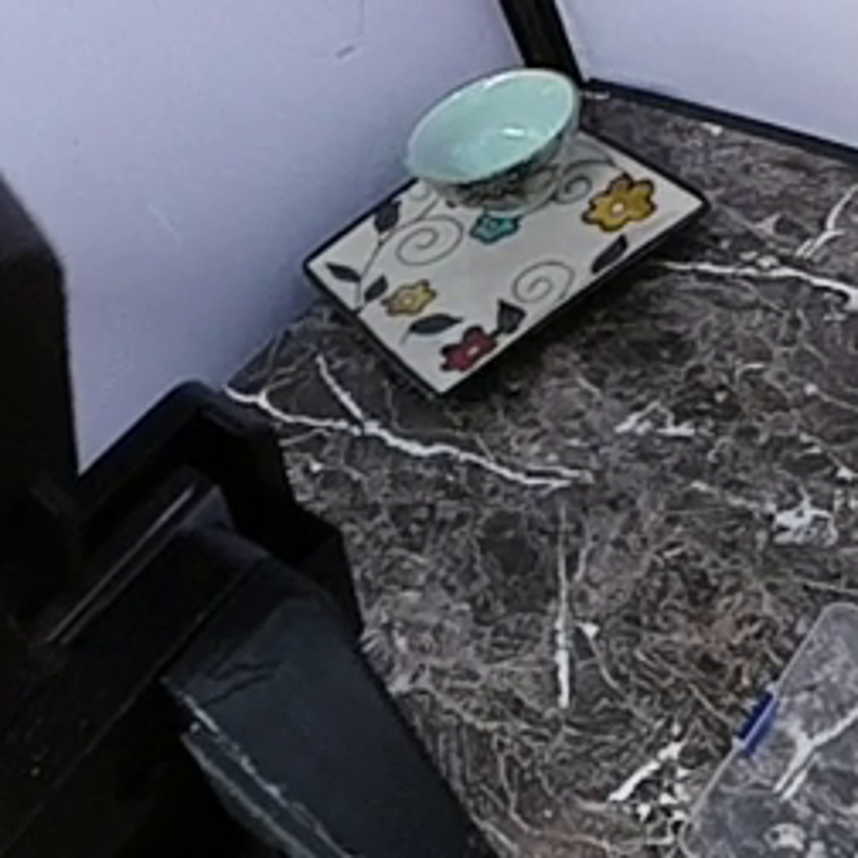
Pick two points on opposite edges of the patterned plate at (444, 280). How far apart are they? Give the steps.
Real size ≈ 20.7 cm
Opposite edges: (372, 332), (623, 150)
Size in the image = √((623 − 372)² + (332 − 150)²) = 310 px
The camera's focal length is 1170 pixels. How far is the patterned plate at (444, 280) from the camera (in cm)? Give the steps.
Distance = focal length × real size ÷ size in the image = 1170 × 20.7 ÷ 310 = 78.1 cm
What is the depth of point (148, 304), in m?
0.735
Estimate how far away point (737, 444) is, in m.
0.595
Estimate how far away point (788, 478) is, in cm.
57.2
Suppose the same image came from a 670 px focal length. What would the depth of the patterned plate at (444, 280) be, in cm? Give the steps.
Distance = focal length × real size ÷ size in the image = 670 × 20.7 ÷ 310 = 44.7 cm
